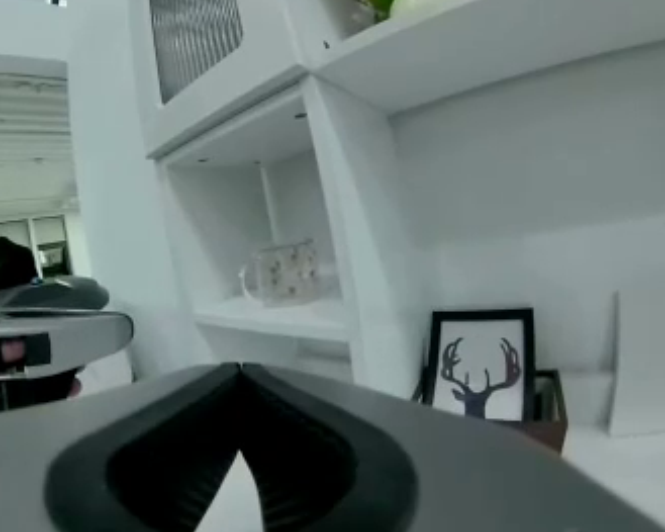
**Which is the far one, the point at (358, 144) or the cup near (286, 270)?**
cup near (286, 270)

